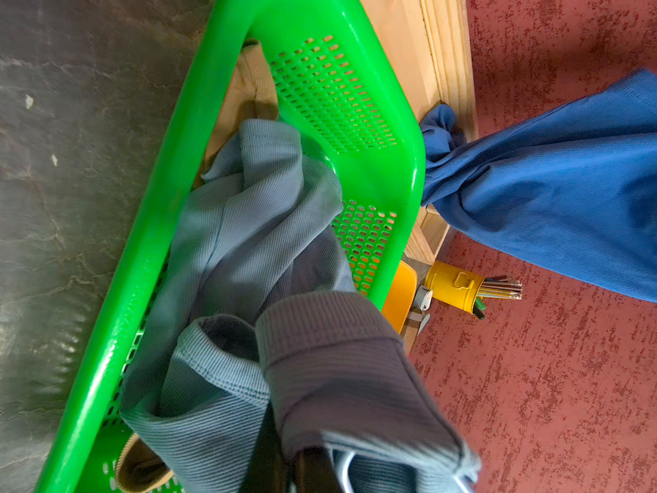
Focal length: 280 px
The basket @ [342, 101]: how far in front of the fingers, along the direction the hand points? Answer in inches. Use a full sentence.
The along-axis distance from the fingertips to the basket @ [342, 101] works out to 7.5 in.
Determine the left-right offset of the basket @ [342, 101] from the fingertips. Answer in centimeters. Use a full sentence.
Lining my fingers up with the basket @ [342, 101] takes a sideways move of 4.4 cm right.
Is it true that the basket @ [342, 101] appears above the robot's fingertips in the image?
Yes.
